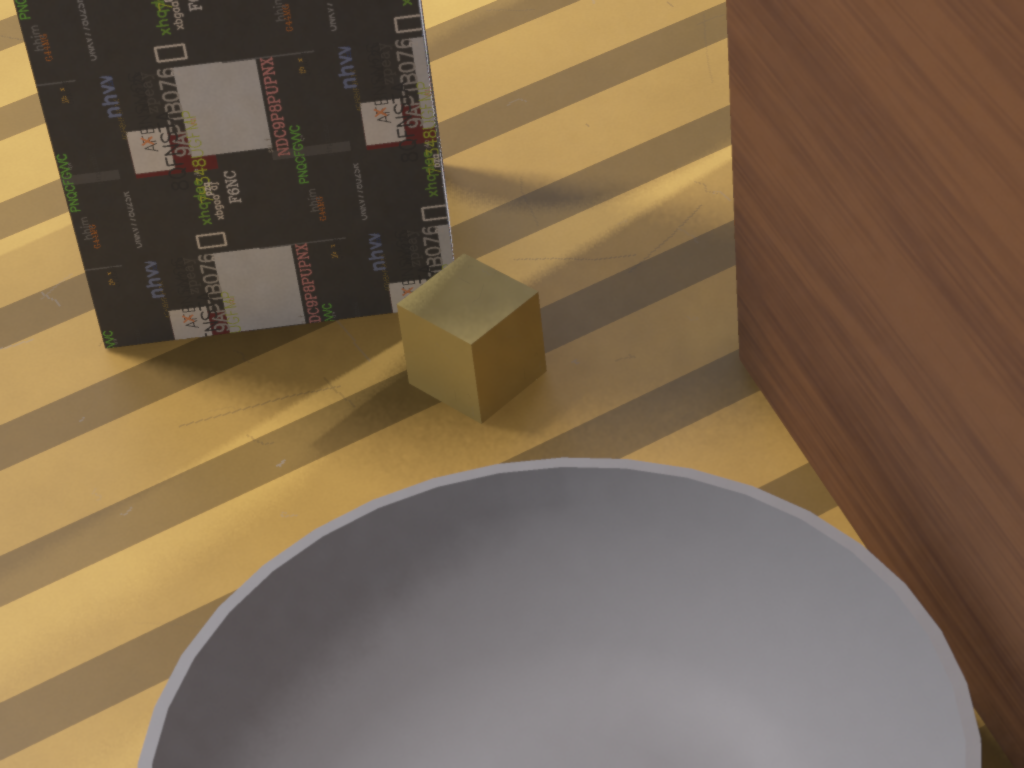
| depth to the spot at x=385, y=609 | 56 centimetres |
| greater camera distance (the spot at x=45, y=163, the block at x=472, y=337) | The spot at x=45, y=163 |
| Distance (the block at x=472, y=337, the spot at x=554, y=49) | 16 centimetres |
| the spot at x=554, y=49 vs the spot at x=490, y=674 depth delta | 19 centimetres |
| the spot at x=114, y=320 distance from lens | 66 centimetres |
